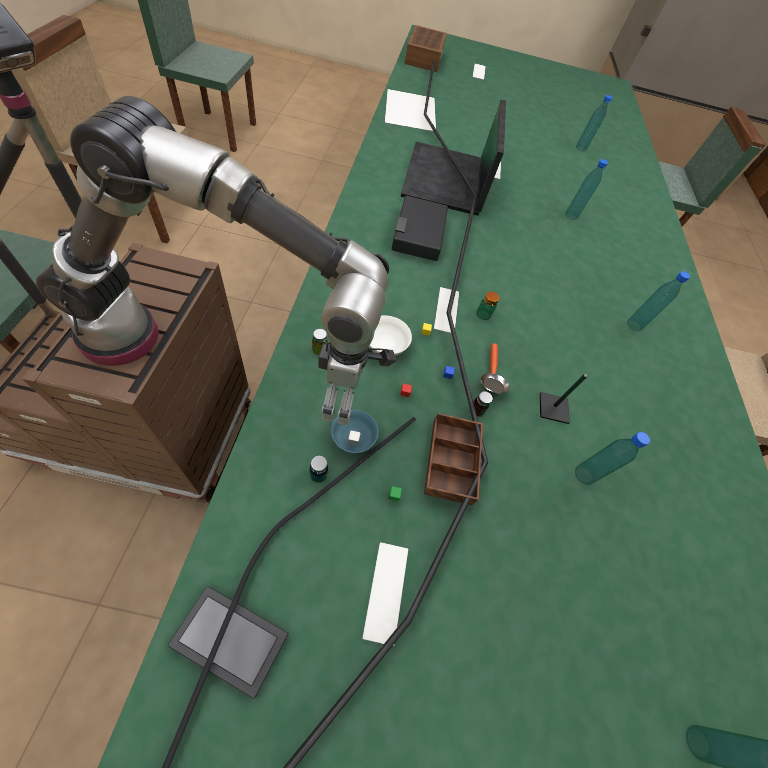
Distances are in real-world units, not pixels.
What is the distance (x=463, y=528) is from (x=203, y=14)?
16.951 feet

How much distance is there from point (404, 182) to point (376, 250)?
0.448 m

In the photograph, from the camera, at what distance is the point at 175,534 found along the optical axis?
1.600 metres

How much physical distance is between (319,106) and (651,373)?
3.464 m

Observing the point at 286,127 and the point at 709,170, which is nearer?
the point at 709,170

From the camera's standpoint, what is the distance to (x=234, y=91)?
3.437 meters

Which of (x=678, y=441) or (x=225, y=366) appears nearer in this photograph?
(x=678, y=441)

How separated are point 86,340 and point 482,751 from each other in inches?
47.28

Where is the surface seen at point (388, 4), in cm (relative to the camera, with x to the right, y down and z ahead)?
(3.9, -331.0, 359.1)

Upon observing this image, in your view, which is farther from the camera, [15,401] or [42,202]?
[42,202]

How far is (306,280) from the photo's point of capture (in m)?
1.402

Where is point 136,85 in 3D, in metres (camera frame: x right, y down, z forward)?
(-1.964, -2.369, 3.267)

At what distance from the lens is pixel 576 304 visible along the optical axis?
60.53 inches

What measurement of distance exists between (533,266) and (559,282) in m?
0.118

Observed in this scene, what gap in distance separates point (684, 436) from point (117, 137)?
1560 millimetres

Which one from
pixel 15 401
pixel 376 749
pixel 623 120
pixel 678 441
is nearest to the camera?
pixel 376 749

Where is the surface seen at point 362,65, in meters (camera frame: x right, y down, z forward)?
(-0.209, -3.093, 3.997)

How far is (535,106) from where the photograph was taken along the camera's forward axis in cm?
240.1

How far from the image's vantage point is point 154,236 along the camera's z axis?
242.5cm

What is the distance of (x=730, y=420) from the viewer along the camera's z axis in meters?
1.346

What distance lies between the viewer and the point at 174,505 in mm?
1655

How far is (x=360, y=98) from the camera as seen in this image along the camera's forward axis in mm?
3691

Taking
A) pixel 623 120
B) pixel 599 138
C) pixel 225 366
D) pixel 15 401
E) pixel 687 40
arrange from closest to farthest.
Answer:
1. pixel 15 401
2. pixel 225 366
3. pixel 599 138
4. pixel 623 120
5. pixel 687 40
